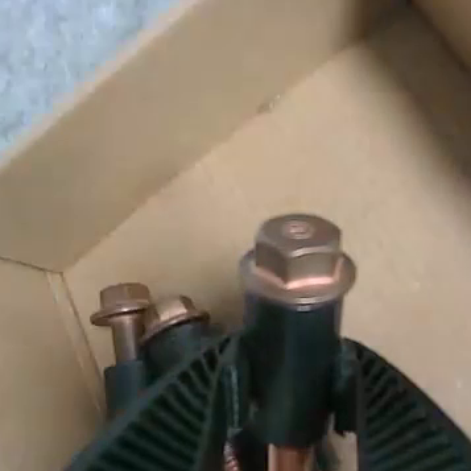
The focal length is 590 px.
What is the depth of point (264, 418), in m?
0.121
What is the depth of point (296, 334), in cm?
10.9
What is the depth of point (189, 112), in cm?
18.3
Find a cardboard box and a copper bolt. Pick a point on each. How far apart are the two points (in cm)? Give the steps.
Cardboard box: pixel (346, 78), depth ≈ 19.0 cm
Copper bolt: pixel (125, 300), depth ≈ 17.6 cm
Difference across the image ≈ 9.5 cm
Depth difference = 19.0 - 17.6 = 1.4 cm
Distance = √(difference across the image² + depth difference²) = √(9.5² + 1.4²) = 9.6 cm
